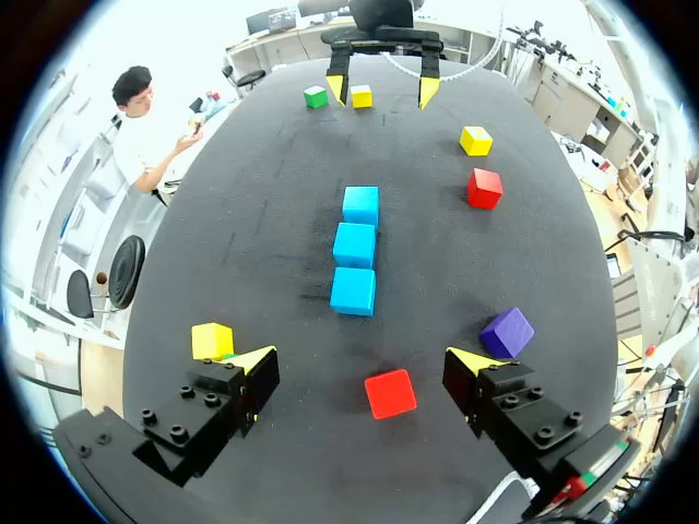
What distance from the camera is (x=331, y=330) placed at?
7.35 inches

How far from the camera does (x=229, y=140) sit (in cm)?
31.8

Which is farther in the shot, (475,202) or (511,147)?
(511,147)

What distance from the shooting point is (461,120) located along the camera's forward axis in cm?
28.5

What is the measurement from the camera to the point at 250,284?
0.21 metres

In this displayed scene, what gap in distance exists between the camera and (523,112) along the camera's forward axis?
30.3 centimetres

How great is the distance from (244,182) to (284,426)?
0.29 meters

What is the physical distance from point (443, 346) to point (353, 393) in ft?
0.27

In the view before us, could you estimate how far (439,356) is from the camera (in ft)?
0.56

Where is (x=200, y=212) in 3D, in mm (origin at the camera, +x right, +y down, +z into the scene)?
(-220, -76, 255)

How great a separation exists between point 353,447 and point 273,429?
0.07 meters

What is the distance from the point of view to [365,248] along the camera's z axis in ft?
0.59

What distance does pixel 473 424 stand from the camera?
6.6 cm

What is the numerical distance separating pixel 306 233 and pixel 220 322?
5.04 inches

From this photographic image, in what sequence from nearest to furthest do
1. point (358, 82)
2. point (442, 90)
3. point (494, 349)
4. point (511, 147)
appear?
1. point (494, 349)
2. point (511, 147)
3. point (442, 90)
4. point (358, 82)

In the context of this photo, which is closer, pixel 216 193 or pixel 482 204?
pixel 482 204

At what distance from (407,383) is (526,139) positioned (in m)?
0.41

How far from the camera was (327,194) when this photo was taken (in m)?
0.24

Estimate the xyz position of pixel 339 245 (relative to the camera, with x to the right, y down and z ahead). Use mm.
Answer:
(-17, -18, 183)

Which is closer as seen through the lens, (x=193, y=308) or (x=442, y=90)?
(x=193, y=308)

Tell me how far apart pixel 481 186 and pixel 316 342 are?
21.3 centimetres

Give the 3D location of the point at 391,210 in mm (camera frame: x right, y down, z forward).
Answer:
(32, -58, 227)

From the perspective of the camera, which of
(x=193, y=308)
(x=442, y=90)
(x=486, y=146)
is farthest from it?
(x=442, y=90)
